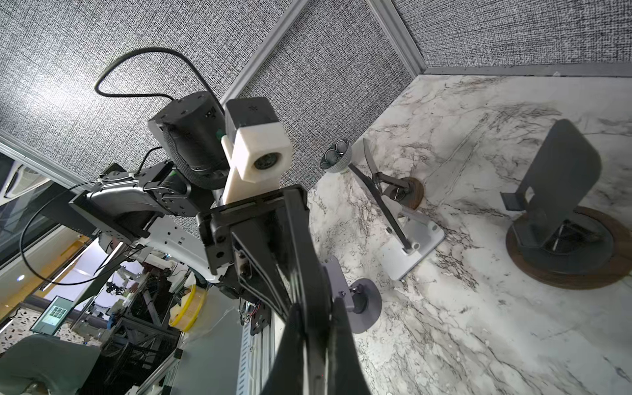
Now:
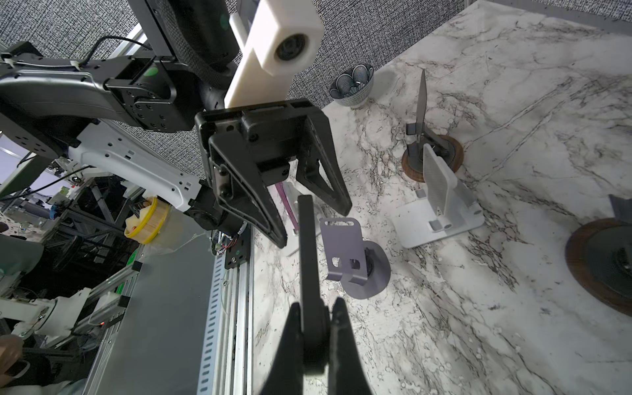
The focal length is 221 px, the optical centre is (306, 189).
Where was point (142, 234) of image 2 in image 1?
[183, 321]
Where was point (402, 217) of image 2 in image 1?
[384, 251]
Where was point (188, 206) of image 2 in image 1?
[217, 281]
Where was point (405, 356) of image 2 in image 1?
[401, 378]
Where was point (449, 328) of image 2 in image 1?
[432, 340]
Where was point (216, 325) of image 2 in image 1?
[244, 393]
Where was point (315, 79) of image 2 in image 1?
[311, 158]
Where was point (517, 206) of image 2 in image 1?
[467, 219]
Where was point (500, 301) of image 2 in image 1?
[467, 303]
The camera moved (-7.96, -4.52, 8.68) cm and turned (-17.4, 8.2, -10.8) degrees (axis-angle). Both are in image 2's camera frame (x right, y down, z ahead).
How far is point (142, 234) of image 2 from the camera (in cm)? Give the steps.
In image 1: (183, 321)
Lens distortion: small, but non-square pixels can throw off triangulation
Depth ≈ 81.2 cm
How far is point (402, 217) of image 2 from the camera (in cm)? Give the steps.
In image 1: (384, 251)
Lens distortion: small
Without the rotation = (384, 251) rotated by (17.4, -8.2, 10.8) degrees = (342, 191)
Parallax in x = 342 - 402 = -60 px
Pixels from centre = 342 - 306 = 36 px
Depth = (focal length · move right - pixels from centre · move ahead) / parallax = (221 · (-7.96) - 36 · 8.68) / (-60) = (-1759.16 - 312.48) / (-60) = -2071.64 / (-60) = 34.5 cm
